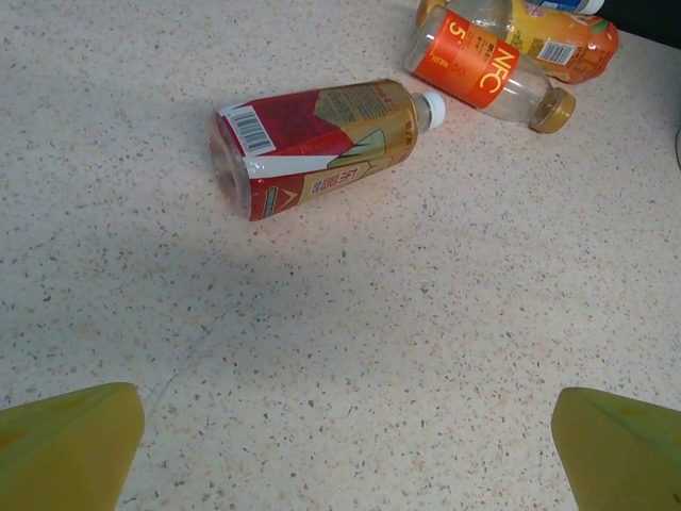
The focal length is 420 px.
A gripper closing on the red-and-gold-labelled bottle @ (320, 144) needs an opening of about 6.6 cm.
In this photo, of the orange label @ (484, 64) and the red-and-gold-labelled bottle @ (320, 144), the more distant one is the orange label.
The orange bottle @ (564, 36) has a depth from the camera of 40.2 cm.
